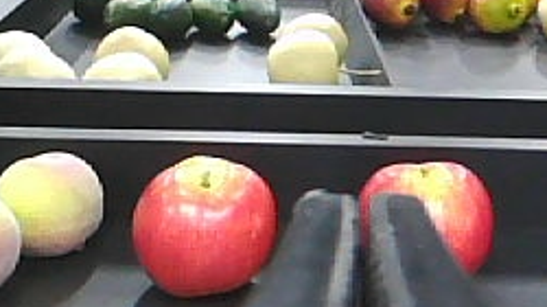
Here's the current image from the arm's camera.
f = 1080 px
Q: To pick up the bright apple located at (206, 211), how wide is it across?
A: around 9.7 cm
